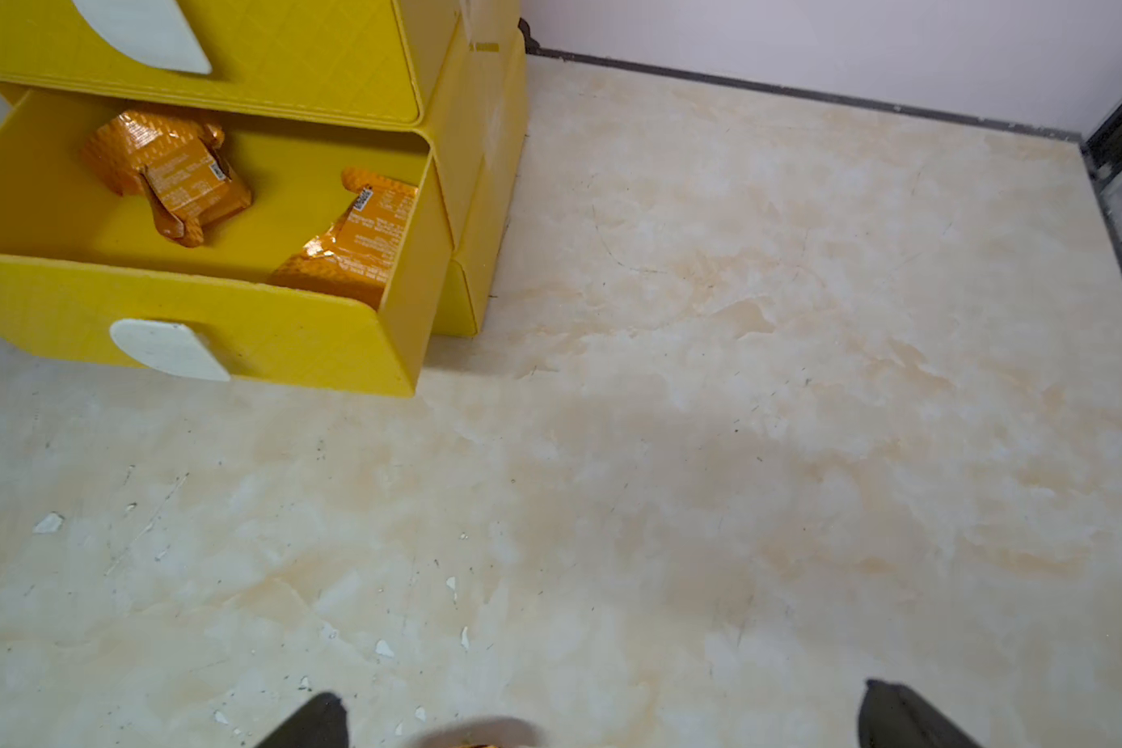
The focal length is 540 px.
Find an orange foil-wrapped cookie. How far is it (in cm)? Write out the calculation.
Pixel: (150, 152)
Edge pixels: (145, 195), (217, 124)
Apparent span = √((217 − 145)² + (195 − 124)²) = 101 px
True span ≈ 5.2 cm
Depth = focal length × true span / apparent span = 540 × 5.2 / 101 = 27.8 cm
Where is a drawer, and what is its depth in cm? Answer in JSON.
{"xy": [37, 270], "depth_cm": 19.7}
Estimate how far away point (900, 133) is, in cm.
48.6
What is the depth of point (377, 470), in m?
0.324
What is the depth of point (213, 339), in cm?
22.7
